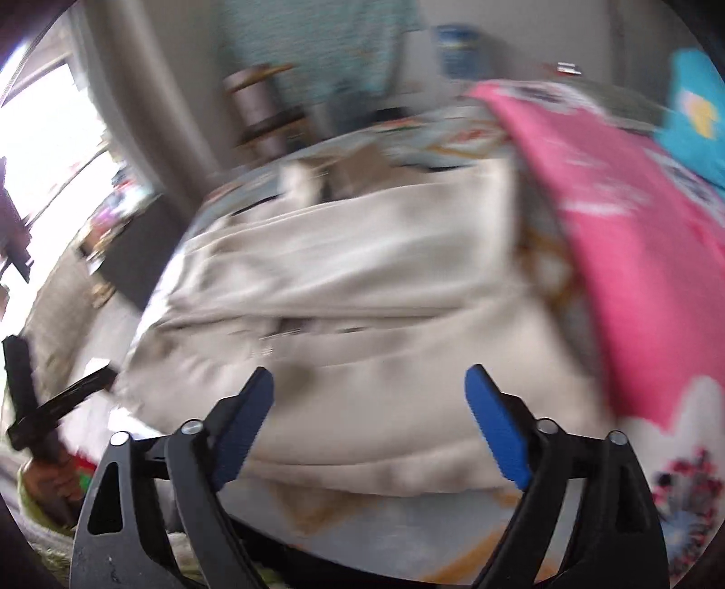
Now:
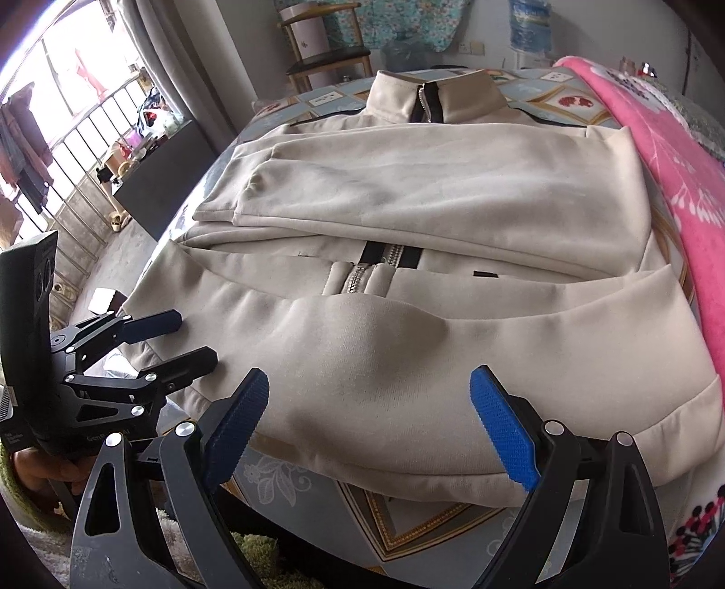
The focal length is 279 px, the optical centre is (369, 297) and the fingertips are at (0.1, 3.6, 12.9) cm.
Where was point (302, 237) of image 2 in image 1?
[235, 317]
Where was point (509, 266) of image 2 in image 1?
[374, 320]
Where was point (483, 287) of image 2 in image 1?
[349, 340]
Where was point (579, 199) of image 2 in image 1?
[436, 248]
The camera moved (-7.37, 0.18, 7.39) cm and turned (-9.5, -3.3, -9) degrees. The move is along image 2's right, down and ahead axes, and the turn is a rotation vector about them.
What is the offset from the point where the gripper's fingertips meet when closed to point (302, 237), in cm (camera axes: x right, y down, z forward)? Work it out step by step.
In image 1: (235, 317)
Lens distortion: too large to triangulate
Depth by eye ≈ 21.5 cm
Right of the camera ≈ -5.4 cm
Down from the camera ≈ -4.8 cm
Offset = (right, down, depth) − fingertips = (-5.4, -4.8, 21.5) − (0.1, 3.6, 12.9) = (-5.5, -8.4, 8.6) cm
Between the fingers? no
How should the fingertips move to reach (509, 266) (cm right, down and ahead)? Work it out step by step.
In image 1: (374, 320)
Lens distortion: too large to triangulate
Depth by eye ≈ 16.4 cm
Right of the camera ≈ 9.1 cm
Down from the camera ≈ -2.0 cm
Offset = (right, down, depth) − fingertips = (9.1, -2.0, 16.4) − (0.1, 3.6, 12.9) = (9.0, -5.6, 3.5) cm
Between the fingers? no
